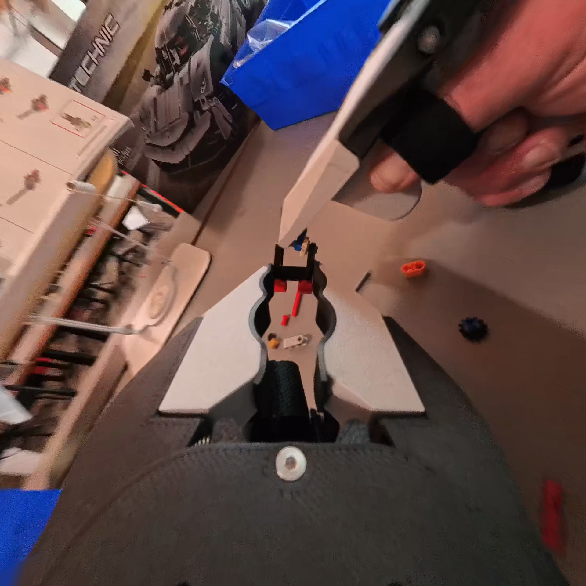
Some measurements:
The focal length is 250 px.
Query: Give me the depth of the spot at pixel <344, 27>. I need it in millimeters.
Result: 225
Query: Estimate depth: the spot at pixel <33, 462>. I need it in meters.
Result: 1.875
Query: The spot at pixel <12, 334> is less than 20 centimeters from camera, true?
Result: no
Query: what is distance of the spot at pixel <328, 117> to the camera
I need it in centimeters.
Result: 33.8
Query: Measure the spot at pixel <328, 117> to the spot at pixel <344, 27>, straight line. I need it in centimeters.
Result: 11.2
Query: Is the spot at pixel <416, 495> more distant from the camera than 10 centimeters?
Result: no
